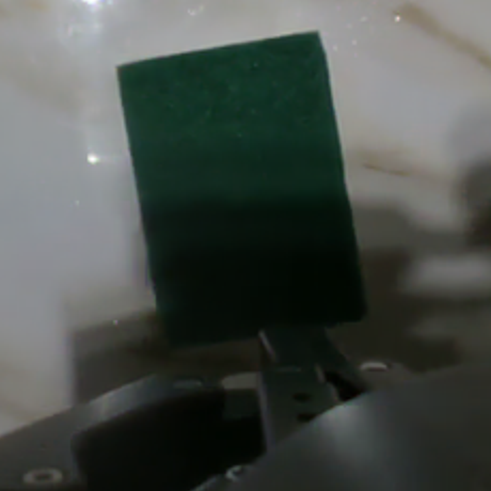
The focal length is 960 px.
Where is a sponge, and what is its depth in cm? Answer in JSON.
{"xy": [229, 109], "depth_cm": 32.4}
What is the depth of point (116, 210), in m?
0.356
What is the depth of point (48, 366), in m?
0.359
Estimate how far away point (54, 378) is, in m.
0.359
